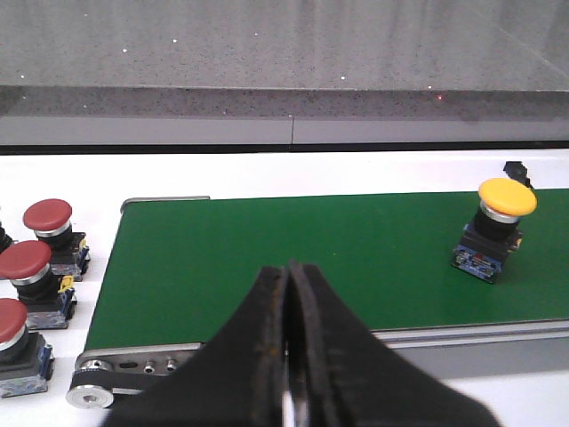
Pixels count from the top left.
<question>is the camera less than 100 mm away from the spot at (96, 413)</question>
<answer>no</answer>
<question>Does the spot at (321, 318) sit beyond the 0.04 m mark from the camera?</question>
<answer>yes</answer>
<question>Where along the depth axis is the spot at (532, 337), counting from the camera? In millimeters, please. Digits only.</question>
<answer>322</answer>
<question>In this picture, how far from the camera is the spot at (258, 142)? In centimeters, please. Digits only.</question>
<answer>59.4</answer>
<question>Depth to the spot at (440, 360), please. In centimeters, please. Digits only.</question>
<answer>36.1</answer>
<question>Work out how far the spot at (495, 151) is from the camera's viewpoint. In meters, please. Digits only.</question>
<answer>0.621</answer>
